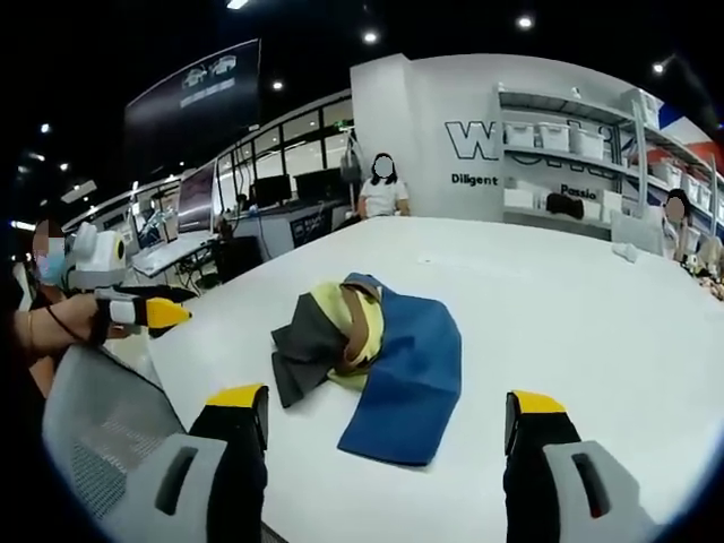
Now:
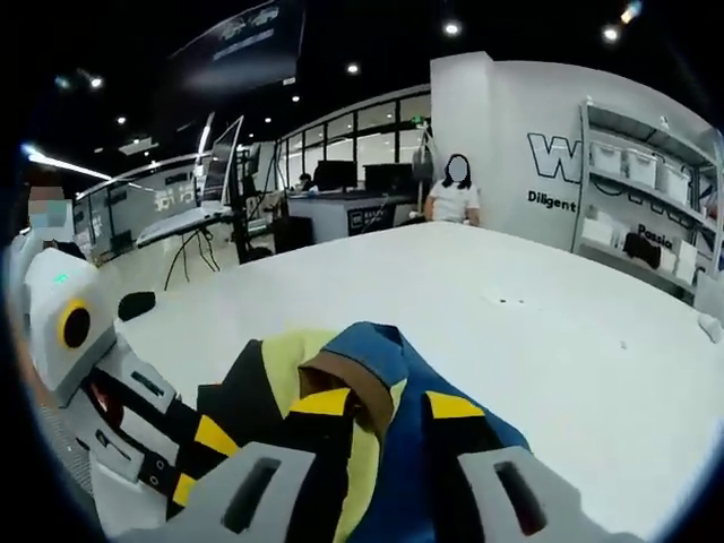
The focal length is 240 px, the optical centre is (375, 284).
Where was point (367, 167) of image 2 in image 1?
[297, 178]
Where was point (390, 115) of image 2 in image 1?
[314, 123]
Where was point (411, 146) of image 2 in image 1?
[335, 148]
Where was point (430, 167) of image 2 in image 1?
[358, 169]
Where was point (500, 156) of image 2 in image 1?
[421, 148]
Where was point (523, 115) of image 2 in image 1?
[440, 107]
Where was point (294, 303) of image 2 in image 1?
[297, 288]
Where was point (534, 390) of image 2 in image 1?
[451, 296]
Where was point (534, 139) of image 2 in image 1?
[451, 127]
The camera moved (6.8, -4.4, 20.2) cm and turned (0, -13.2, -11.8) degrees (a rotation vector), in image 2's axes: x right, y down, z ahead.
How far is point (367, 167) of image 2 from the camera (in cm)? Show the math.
In image 1: (297, 178)
Lens distortion: too large to triangulate
Estimated depth: about 352.9 cm
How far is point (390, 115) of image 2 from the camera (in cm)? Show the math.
In image 1: (314, 123)
Lens distortion: too large to triangulate
Estimated depth: about 313.4 cm
